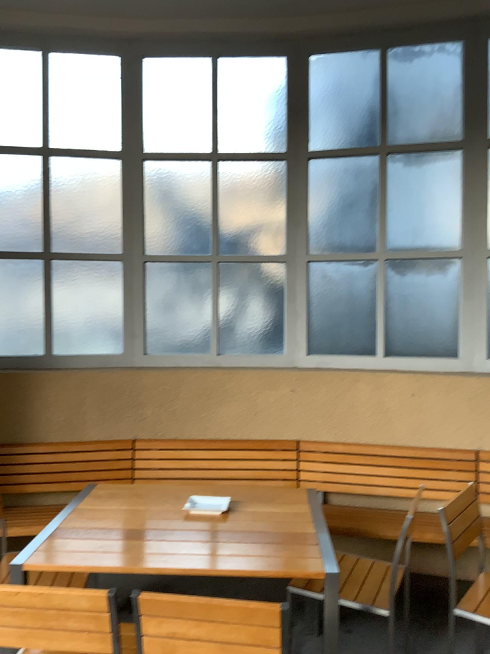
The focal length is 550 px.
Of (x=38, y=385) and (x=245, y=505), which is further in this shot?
(x=38, y=385)

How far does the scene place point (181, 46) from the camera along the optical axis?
3695 millimetres

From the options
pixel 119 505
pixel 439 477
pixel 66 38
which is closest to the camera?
pixel 119 505

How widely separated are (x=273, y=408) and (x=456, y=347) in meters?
1.26

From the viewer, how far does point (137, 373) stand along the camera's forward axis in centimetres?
367

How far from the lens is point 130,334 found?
3762 millimetres

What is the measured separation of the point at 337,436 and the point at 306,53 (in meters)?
2.57

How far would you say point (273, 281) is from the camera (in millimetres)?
3785

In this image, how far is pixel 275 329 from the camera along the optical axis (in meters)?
3.80

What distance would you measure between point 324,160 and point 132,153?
1.31 m

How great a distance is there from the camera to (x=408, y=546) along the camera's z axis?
341 centimetres

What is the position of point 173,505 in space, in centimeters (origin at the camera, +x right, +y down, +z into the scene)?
(-33, 87, 256)

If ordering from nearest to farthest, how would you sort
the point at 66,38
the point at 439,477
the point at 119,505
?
the point at 119,505, the point at 439,477, the point at 66,38

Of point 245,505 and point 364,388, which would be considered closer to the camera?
point 245,505

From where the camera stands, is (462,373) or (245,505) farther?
(462,373)

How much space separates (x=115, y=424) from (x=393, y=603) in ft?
6.55

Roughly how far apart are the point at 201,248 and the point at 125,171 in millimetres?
734

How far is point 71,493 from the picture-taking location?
3471 millimetres

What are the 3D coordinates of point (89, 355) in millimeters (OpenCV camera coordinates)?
(-1055, 240, 3725)

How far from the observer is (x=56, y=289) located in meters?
3.74

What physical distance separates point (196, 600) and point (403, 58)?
342cm

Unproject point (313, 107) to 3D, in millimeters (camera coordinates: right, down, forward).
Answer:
(480, -1458, 3750)

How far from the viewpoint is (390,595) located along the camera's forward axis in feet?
7.90
